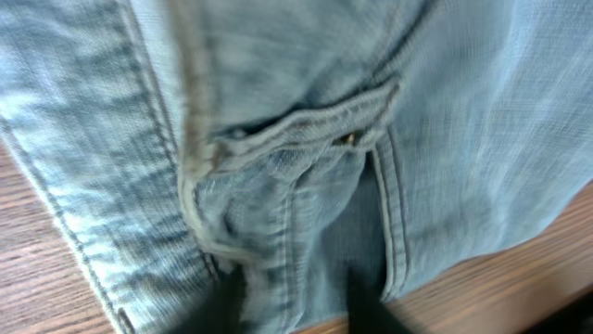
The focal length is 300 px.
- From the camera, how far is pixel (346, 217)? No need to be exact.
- 0.14 m
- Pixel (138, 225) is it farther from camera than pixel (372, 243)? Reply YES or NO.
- NO
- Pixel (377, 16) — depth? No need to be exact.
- 0.10 m
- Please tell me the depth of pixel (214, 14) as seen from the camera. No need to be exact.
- 0.09 m
